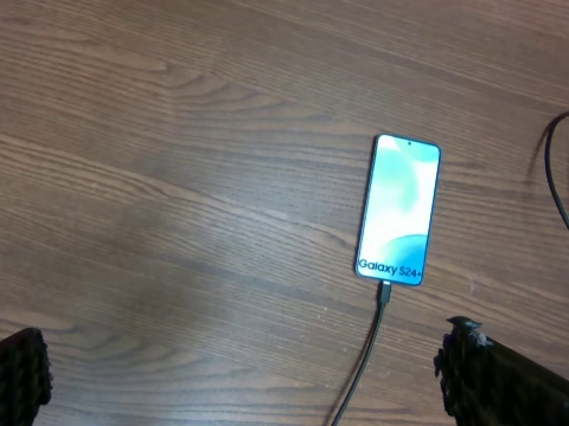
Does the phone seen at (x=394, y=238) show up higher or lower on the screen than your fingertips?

higher

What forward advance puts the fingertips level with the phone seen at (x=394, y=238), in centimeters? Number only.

28.8

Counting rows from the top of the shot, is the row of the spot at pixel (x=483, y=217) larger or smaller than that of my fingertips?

smaller

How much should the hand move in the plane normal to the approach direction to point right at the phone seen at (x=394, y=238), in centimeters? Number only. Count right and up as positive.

[17.2, -13.3]

